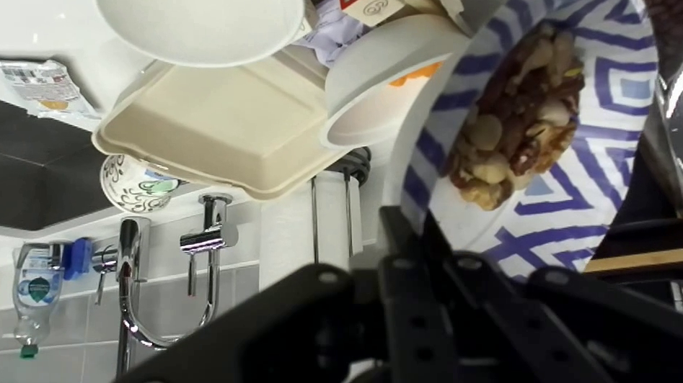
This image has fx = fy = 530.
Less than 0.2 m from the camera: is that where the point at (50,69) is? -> Nope.
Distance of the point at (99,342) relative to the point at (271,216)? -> 636 mm.
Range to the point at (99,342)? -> 1052 mm.
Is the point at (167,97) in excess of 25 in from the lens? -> Nope.
